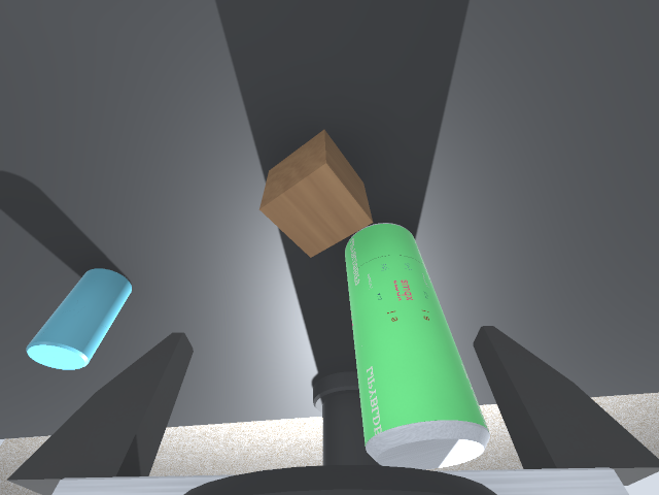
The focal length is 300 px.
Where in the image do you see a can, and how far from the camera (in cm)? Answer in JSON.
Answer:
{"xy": [407, 358], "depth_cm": 13.3}

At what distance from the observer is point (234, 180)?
0.187 metres

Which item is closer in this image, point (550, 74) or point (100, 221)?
point (550, 74)

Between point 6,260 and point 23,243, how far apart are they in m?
0.027

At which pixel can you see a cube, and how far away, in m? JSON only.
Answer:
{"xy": [316, 196], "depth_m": 0.147}

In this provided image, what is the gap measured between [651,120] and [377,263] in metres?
0.175

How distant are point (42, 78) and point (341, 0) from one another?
0.489 ft

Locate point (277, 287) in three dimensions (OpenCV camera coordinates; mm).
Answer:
(-44, 34, 254)

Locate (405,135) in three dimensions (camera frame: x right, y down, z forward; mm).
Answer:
(43, -64, 172)

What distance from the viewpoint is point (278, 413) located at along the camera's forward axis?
43.4 cm

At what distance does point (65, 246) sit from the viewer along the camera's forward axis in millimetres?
217

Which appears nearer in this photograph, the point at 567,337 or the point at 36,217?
the point at 36,217

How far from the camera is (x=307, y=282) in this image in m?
0.251

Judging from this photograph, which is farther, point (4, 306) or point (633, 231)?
point (4, 306)

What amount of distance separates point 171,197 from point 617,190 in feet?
0.970

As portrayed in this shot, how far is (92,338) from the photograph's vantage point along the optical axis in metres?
0.201

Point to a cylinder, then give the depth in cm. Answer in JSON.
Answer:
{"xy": [80, 321], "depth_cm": 19.9}

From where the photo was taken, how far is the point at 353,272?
0.629 ft

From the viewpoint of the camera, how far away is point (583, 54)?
148mm

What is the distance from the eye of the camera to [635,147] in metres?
0.181
